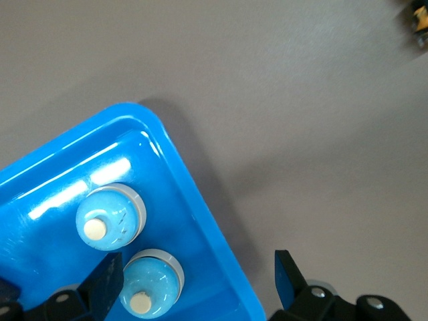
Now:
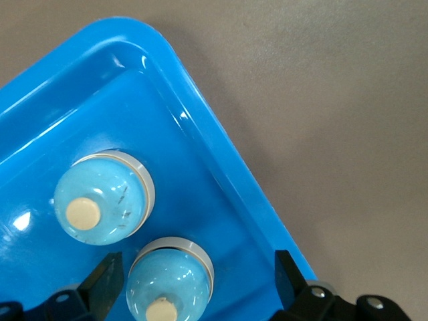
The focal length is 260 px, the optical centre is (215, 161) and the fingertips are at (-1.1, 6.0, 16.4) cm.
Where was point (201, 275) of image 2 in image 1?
[173, 279]
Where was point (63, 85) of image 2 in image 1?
[90, 140]
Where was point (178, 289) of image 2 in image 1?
[155, 287]
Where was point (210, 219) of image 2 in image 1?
[184, 238]
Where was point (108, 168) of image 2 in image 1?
[114, 198]
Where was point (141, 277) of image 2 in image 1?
[130, 276]
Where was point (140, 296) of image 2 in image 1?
[128, 289]
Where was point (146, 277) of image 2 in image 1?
[133, 276]
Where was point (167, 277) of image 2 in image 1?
[148, 278]
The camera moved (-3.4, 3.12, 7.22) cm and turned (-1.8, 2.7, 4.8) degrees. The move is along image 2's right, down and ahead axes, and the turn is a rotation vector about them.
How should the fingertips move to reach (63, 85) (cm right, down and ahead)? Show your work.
Same point in image 1: (90, 140)
Lens distortion: small
Without the rotation = (90, 140) rotated by (1.8, -2.7, -4.8) degrees = (73, 143)
Disparity in y = 143 - 85 = 58 px
Pixels from centre = 143 - 161 = -18 px
Depth = (focal length · move down - pixels from centre · move ahead) / disparity = (260 · 3.12 - (-18) · 7.22) / 58 = (811.2 - (-129.96)) / 58 = 941.16 / 58 = 16.2 cm
Right of the camera = (x - centre x) · depth / focal length = (63 - 215) · 16.2 / 260 = -9.5 cm
Down from the camera = (y - centre y) · depth / focal length = (85 - 161) · 16.2 / 260 = -4.7 cm
Offset = (right, down, depth) - fingertips = (-9.5, -4.7, 16.2) - (-1.1, 6.0, 16.4) = (-8.4, -10.7, -0.2) cm
Is that point where the fingertips would close? no
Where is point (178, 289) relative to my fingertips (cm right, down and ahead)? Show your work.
Same point in image 1: (155, 287)
Lens distortion: small
Without the rotation = (155, 287) rotated by (1.8, -2.7, -4.8) degrees = (153, 283)
Disparity in x = 153 - 178 = -25 px
Pixels from centre = 153 - 215 = -62 px
Depth = (focal length · move right - pixels from centre · move ahead) / disparity = (260 · (-3.4) - (-62) · 7.22) / (-25) = (-884 - (-447.64)) / (-25) = -436.36 / (-25) = 17.5 cm
Right of the camera = (x - centre x) · depth / focal length = (178 - 215) · 17.5 / 260 = -2.5 cm
Down from the camera = (y - centre y) · depth / focal length = (289 - 161) · 17.5 / 260 = 8.6 cm
Offset = (right, down, depth) - fingertips = (-2.5, 8.6, 17.5) - (-1.1, 6.0, 16.4) = (-1.4, 2.6, 1.1) cm
Is that point where the fingertips would close? no
